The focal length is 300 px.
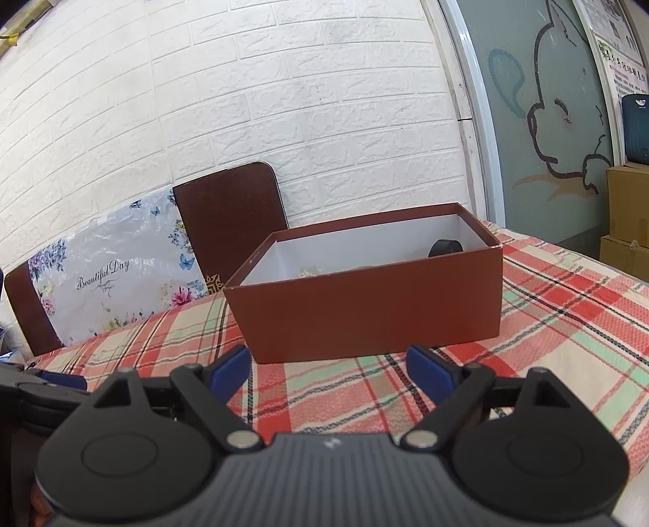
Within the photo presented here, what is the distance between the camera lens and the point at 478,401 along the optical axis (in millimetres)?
69

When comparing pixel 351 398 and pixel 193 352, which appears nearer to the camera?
pixel 351 398

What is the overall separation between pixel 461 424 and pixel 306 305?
0.751 ft

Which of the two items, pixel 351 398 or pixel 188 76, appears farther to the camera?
pixel 188 76

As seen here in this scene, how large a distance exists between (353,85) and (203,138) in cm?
33.5

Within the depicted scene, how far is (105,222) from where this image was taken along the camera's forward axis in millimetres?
501

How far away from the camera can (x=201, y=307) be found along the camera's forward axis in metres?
0.519

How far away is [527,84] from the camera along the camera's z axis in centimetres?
58.7

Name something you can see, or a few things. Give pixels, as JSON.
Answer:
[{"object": "black roll", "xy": [446, 247]}]

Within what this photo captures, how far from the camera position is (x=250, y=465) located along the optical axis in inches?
1.92

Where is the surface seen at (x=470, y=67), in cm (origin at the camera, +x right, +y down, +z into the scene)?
(33.2, -51.5, 53.9)

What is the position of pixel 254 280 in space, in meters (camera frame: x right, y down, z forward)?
(-0.095, 0.000, 0.356)

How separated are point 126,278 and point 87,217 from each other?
0.582 feet

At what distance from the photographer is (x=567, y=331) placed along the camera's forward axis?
23.4 centimetres

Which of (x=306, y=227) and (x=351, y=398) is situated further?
(x=306, y=227)

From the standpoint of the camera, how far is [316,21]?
0.483 meters

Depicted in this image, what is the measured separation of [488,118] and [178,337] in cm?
80.5

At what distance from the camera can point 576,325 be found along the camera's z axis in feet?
0.770
